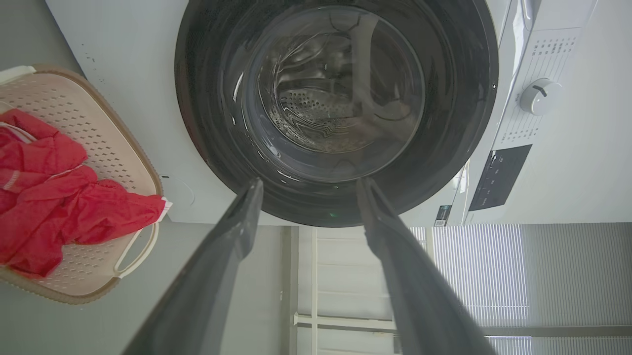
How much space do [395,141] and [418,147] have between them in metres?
0.042

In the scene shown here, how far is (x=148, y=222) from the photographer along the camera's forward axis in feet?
1.416

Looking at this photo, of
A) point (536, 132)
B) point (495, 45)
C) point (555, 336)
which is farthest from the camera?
point (555, 336)

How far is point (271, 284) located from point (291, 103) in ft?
4.541

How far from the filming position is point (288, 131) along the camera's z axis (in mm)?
505

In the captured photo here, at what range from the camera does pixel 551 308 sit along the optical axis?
1.727 m

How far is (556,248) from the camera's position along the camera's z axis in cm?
172.7

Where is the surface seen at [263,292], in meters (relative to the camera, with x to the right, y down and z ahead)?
(-0.296, 0.717, 1.397)

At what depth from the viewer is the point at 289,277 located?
1.918 metres

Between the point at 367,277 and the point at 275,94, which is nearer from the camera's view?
the point at 275,94

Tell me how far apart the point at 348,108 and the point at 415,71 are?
13.2 cm

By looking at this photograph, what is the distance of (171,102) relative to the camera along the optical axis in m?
0.448

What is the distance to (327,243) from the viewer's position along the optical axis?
2123 millimetres

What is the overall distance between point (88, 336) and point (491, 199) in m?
0.879

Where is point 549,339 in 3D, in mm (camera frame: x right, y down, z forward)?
(1783, 1296, 1698)

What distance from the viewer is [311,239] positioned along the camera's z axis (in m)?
2.135

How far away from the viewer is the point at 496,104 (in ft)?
1.289

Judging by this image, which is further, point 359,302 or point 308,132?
point 359,302

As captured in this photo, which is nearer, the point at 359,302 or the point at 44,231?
the point at 44,231

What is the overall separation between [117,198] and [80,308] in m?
0.246

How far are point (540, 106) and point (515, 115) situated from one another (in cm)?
3.6

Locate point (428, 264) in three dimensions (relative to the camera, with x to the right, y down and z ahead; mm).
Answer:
(31, 26, 66)

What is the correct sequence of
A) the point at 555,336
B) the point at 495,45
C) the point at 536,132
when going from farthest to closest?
the point at 555,336 → the point at 536,132 → the point at 495,45
